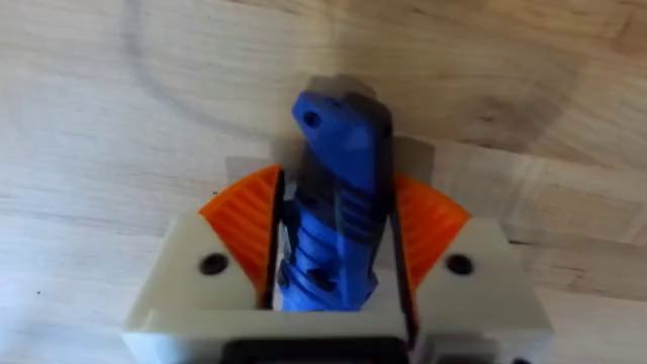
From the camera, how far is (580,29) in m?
0.167

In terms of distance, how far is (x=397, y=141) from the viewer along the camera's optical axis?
0.631 feet

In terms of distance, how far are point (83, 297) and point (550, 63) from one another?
0.309 metres

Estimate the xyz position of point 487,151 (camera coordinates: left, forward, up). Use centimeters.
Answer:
(-8.5, 19.6, 1.4)

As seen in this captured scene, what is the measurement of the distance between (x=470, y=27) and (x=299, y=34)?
7.7 cm

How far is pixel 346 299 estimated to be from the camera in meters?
0.201

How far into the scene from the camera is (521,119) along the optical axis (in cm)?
18.7

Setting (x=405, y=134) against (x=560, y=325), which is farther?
(x=560, y=325)

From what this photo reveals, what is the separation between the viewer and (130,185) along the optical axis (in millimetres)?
205

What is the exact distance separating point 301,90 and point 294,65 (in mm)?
12

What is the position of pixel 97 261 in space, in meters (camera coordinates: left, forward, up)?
(0.145, 0.232, -0.053)

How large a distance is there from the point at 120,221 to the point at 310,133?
0.128 m

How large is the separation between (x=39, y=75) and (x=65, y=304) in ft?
0.526

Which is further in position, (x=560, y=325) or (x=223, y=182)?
(x=560, y=325)

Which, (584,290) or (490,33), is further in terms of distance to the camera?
(584,290)

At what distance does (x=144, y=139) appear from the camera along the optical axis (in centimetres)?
19.2

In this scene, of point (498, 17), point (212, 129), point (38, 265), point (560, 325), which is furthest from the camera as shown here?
point (560, 325)

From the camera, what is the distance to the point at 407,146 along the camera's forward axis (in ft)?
0.636

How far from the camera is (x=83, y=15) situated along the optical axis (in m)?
0.163

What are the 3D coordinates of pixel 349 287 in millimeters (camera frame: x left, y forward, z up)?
(-11, 199, -60)

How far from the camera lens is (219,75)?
0.578 feet

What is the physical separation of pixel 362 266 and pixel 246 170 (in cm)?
8.1

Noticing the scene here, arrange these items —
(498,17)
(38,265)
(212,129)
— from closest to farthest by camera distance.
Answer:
(498,17)
(212,129)
(38,265)
